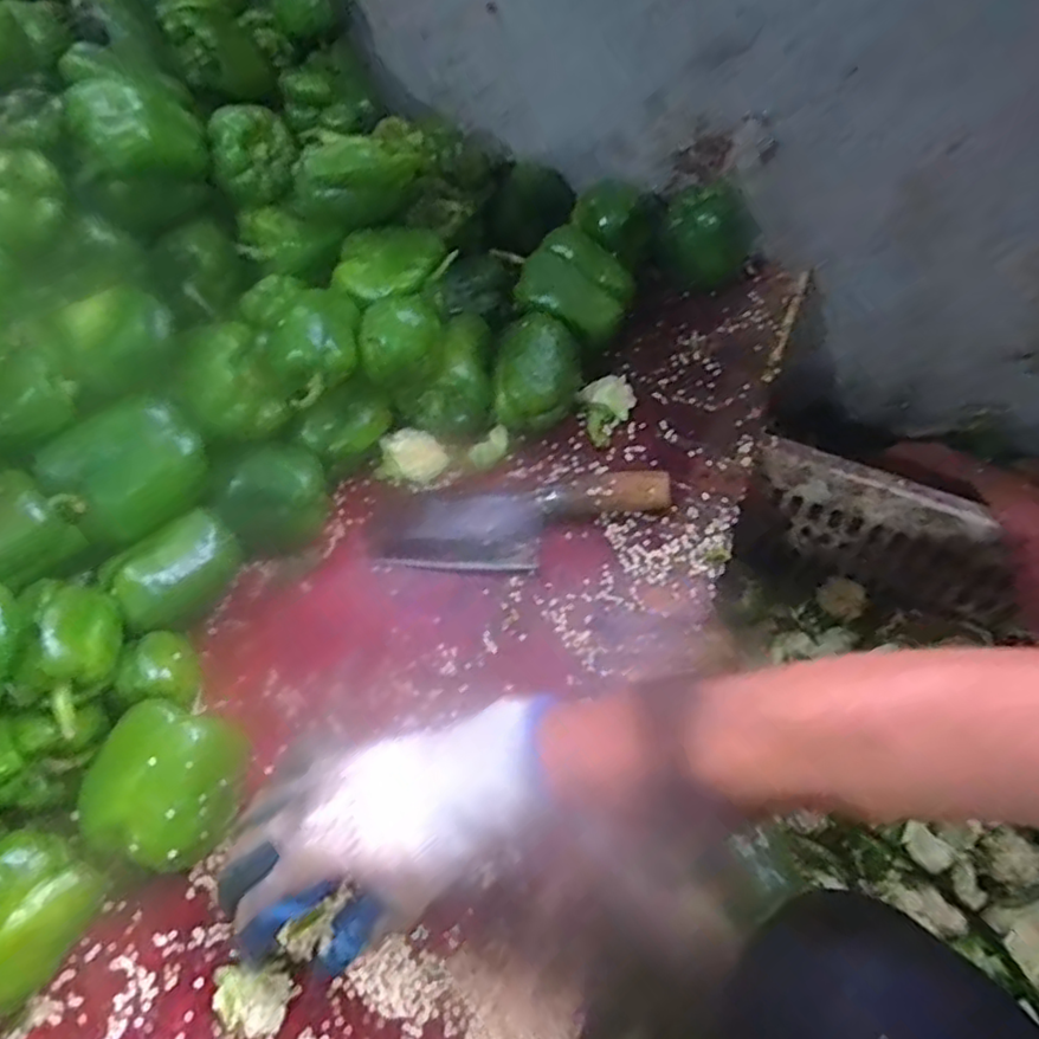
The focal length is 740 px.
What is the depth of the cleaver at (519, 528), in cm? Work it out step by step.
Opposite edges: (370, 540), (671, 505)
Real size ≈ 21.8 cm
Apparent size = √((671 - 370)² + (540 - 505)²) = 303 px
Distance = focal length × real size / apparent size = 740 × 21.8 / 303 = 53.2 cm
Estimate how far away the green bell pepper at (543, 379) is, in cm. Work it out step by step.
Opposite edges: (535, 311), (535, 432)
Real size ≈ 9.5 cm
Apparent size = 432 - 311 = 121 px
Distance = focal length × real size / apparent size = 740 × 9.5 / 121 = 58.1 cm
